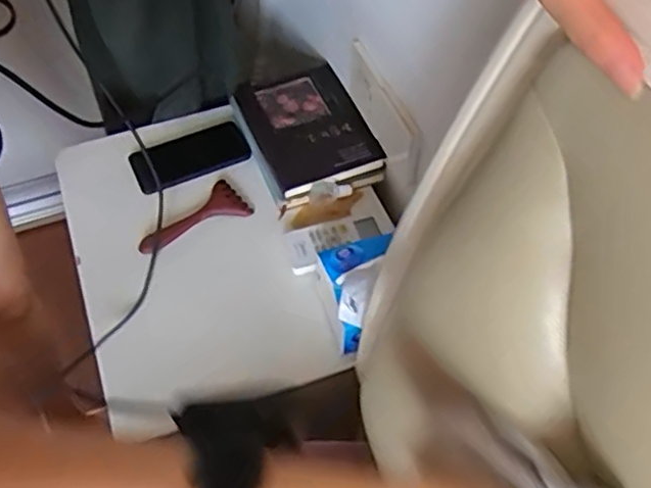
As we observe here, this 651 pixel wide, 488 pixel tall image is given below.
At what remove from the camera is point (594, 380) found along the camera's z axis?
1.006 ft

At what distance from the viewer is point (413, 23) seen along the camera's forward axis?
72.4cm

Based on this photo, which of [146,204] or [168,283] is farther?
[168,283]

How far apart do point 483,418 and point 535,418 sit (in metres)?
0.03

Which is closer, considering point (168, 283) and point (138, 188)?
point (138, 188)

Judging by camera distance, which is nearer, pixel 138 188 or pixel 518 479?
pixel 518 479

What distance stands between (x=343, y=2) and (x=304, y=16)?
14.1 cm

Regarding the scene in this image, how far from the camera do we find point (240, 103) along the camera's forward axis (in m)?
0.91

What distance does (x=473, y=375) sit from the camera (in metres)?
0.37

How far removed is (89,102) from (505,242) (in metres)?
0.96

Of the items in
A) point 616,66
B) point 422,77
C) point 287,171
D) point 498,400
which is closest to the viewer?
point 616,66

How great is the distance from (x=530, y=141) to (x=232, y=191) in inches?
22.07

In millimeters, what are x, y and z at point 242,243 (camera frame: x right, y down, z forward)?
(-120, -1, 958)

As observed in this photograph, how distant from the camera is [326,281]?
2.357 ft

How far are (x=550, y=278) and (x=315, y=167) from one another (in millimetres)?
533

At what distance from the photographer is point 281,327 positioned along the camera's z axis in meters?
0.92

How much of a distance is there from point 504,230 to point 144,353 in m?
0.70

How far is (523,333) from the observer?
34.7cm

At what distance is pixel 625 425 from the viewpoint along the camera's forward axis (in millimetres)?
290

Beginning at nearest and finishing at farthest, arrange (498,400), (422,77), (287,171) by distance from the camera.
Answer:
(498,400), (422,77), (287,171)

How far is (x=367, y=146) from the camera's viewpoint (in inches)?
33.35

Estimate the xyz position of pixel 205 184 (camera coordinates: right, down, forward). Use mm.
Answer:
(-155, -77, 852)

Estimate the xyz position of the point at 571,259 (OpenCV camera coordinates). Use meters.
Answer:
(0.120, 0.008, 0.320)
